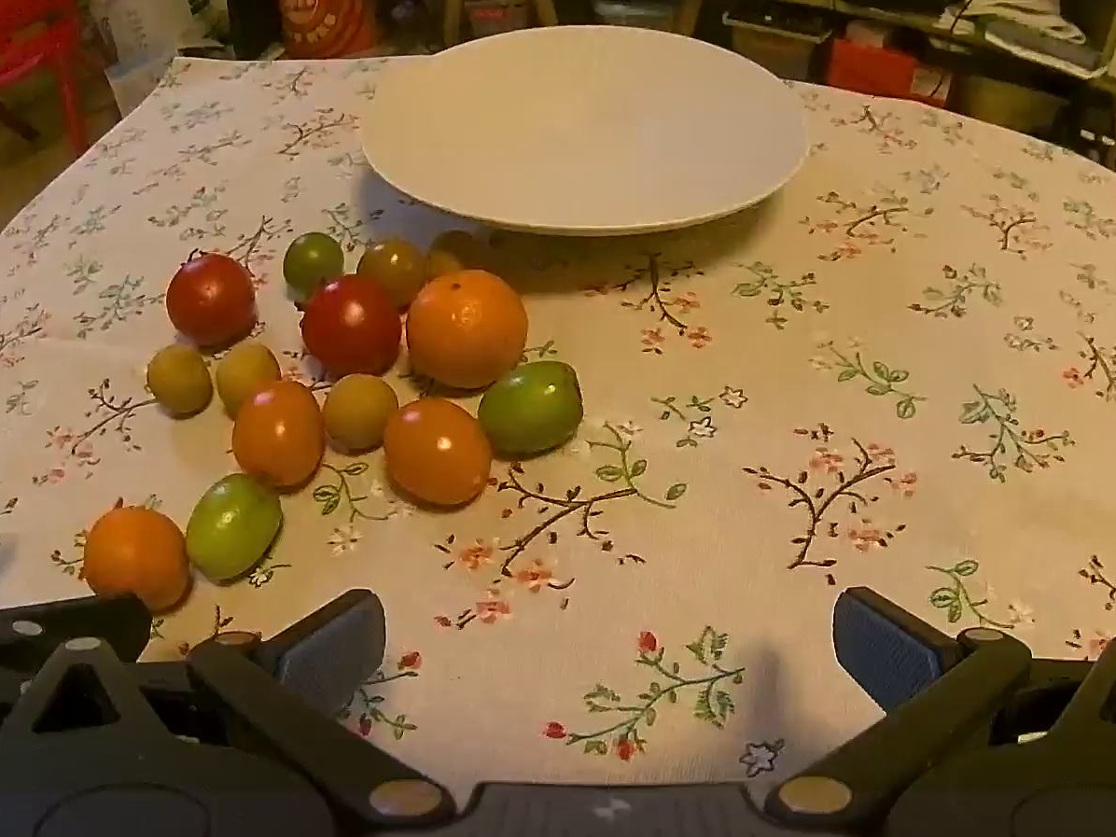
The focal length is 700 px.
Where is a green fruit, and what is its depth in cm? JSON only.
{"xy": [533, 407], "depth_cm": 20.7}
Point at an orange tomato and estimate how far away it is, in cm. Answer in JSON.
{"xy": [279, 427], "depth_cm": 20.5}
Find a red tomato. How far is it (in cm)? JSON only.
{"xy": [212, 297], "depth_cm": 24.3}
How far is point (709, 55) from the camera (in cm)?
33.9
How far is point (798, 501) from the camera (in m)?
0.21
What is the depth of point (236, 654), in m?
0.08
